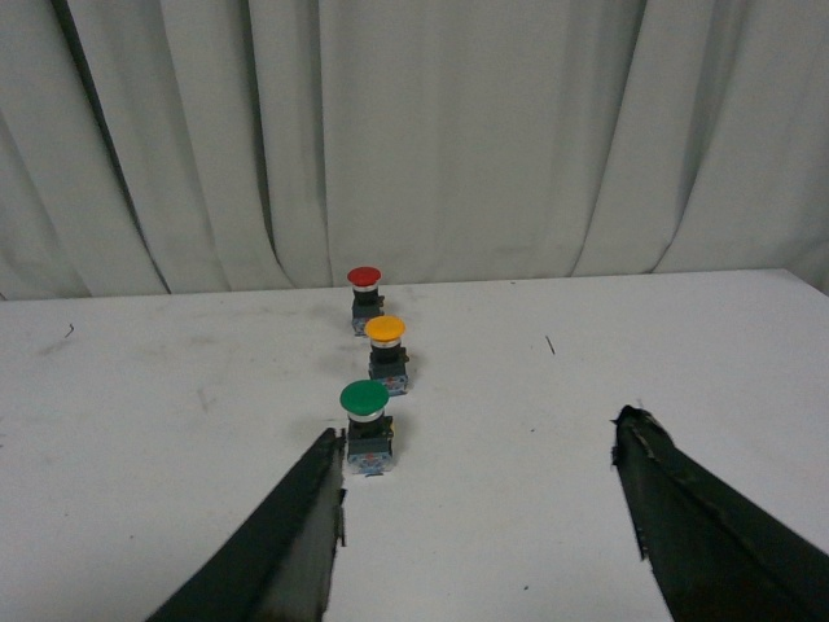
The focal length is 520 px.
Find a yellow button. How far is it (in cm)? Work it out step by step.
Pixel: (386, 327)
Endpoints: (365, 328), (404, 328)
Size in pixels = 404 - 365 = 39 px
Physical size ~ 3.6 cm
Distance from the camera = focal length * physical size / size in pixels = 520 * 3.6 / 39 = 48.0 cm
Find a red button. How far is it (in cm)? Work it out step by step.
Pixel: (364, 277)
Endpoints: (347, 277), (380, 277)
Size in pixels = 380 - 347 = 33 px
Physical size ~ 3.6 cm
Distance from the camera = focal length * physical size / size in pixels = 520 * 3.6 / 33 = 56.7 cm
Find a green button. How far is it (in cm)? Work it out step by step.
Pixel: (364, 398)
Endpoints: (341, 397), (387, 397)
Size in pixels = 387 - 341 = 46 px
Physical size ~ 3.6 cm
Distance from the camera = focal length * physical size / size in pixels = 520 * 3.6 / 46 = 40.7 cm
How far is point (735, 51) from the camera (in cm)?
55.7
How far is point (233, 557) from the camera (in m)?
0.067
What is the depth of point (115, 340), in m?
0.616
